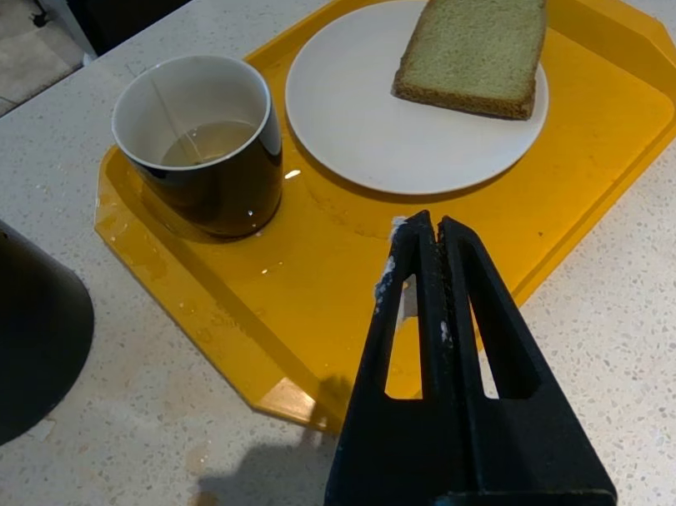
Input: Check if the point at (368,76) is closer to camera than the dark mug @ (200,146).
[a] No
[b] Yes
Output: a
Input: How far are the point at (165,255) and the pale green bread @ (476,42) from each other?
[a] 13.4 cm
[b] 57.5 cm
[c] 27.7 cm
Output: c
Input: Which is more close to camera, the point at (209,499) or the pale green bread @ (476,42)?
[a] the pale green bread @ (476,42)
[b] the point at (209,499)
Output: b
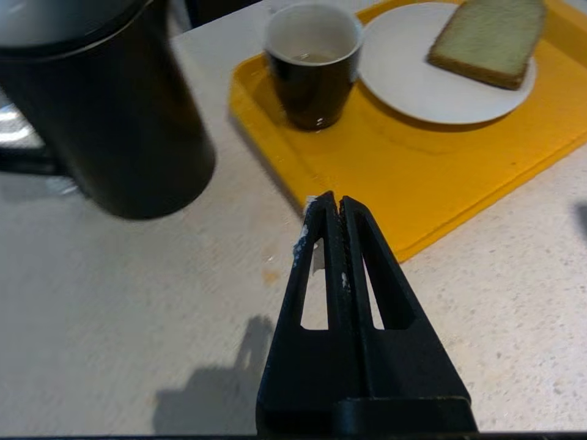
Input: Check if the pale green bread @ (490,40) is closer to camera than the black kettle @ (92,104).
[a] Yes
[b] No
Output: b
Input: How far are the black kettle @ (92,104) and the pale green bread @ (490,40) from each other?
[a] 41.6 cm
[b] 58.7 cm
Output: a
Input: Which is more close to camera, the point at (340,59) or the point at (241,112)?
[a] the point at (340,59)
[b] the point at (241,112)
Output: a
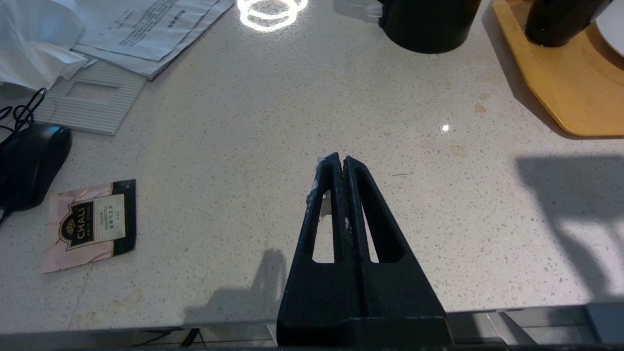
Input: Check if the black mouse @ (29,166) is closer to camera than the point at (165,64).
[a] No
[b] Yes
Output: b
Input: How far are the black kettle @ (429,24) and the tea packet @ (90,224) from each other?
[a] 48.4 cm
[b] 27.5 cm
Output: a
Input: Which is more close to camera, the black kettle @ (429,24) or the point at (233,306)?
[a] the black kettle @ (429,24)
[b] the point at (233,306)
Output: b
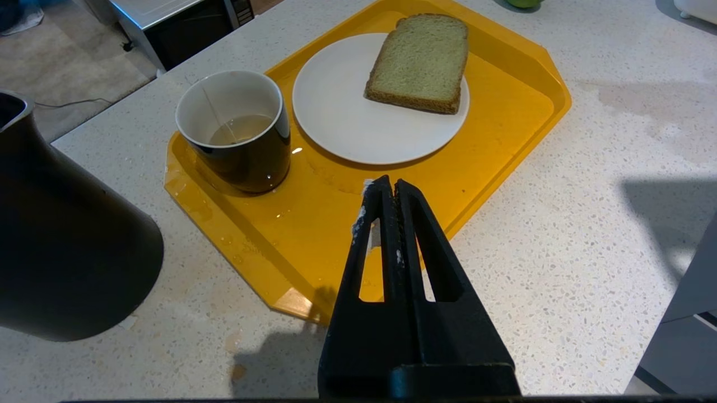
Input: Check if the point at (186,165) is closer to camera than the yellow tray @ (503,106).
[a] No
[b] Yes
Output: b
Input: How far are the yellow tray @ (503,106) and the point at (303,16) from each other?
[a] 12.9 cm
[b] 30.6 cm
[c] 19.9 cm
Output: b
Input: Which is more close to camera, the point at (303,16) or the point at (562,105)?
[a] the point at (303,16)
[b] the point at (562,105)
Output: b
